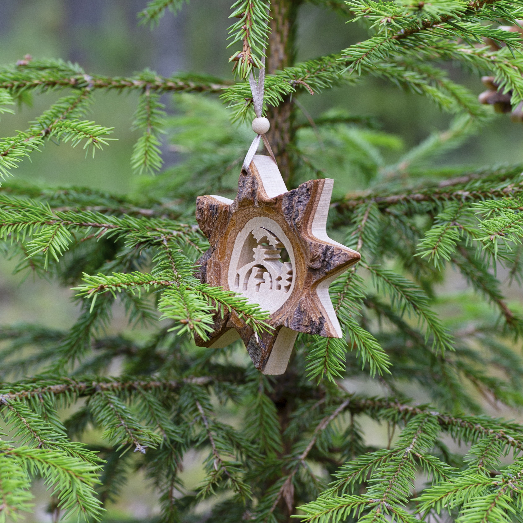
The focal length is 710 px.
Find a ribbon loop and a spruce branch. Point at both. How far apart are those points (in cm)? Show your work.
Ribbon loop: at (258, 111), depth ≈ 29.8 cm
Spruce branch: at (412, 304), depth ≈ 32.0 cm
Gap across the image ≈ 10.8 cm
Depth gap = 32.0 - 29.8 = 2.2 cm
Straight-line distance = √(gap across the image² + depth gap²) = √(10.8² + 2.2²) = 11.0 cm
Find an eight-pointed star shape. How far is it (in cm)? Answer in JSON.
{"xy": [267, 265], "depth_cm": 29.6}
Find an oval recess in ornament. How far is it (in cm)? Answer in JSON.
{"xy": [262, 264], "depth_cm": 29.8}
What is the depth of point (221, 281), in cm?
30.0
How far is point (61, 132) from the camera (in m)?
0.30
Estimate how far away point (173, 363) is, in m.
0.38
